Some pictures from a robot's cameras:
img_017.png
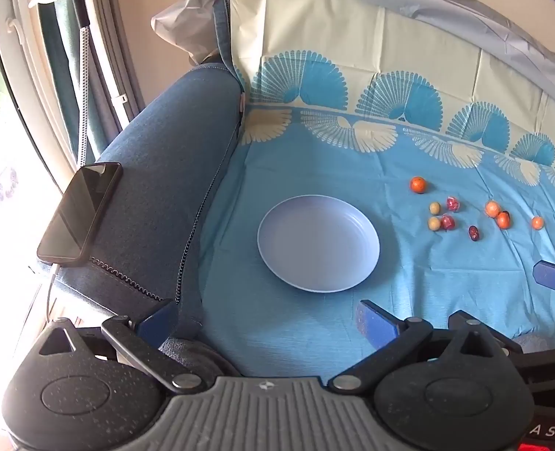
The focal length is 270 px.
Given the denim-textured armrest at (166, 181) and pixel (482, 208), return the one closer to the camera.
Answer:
The denim-textured armrest at (166, 181)
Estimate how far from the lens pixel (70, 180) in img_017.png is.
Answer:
0.901 meters
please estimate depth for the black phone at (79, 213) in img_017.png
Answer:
0.269 meters
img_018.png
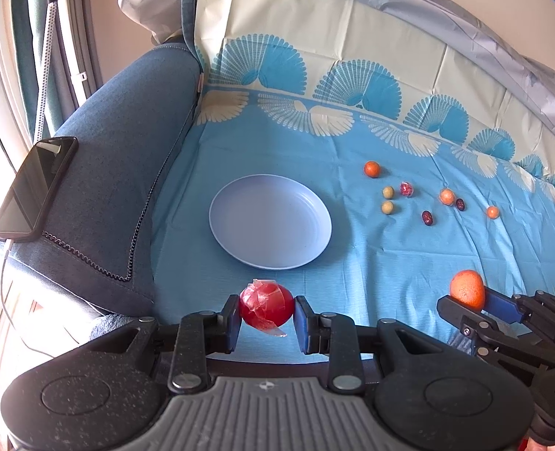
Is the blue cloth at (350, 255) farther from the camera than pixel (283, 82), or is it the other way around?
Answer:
Pixel (283, 82)
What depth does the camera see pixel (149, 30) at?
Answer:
0.559 meters
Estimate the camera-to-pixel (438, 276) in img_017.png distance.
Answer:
0.407 meters
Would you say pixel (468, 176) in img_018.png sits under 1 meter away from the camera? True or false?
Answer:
True
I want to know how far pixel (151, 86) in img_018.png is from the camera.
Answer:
0.444 meters
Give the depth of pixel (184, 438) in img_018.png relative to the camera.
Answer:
0.039 meters
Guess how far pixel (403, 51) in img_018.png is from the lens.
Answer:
0.608 meters
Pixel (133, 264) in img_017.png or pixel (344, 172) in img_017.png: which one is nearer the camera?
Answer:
Pixel (133, 264) in img_017.png
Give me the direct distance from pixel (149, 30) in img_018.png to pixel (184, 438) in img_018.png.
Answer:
0.858 meters
